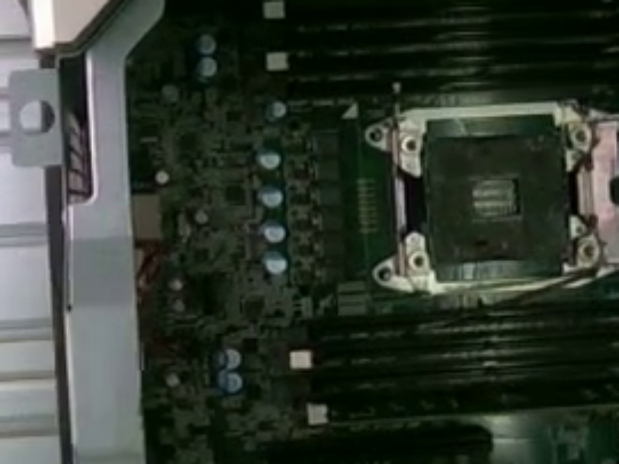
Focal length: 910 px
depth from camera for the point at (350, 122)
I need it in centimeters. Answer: 37.2cm
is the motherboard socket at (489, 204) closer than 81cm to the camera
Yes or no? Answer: yes
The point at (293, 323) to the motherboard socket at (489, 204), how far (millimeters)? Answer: 92mm
